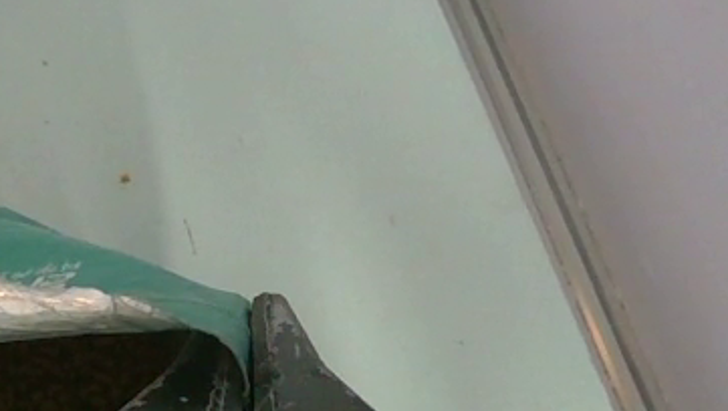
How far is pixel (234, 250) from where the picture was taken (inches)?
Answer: 22.0 inches
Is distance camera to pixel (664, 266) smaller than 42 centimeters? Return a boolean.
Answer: False
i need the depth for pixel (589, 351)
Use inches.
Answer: 23.8 inches
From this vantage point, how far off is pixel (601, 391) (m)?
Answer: 0.592 meters
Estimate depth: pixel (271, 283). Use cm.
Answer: 55.5 centimeters
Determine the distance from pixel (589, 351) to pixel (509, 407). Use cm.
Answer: 7.8 centimeters
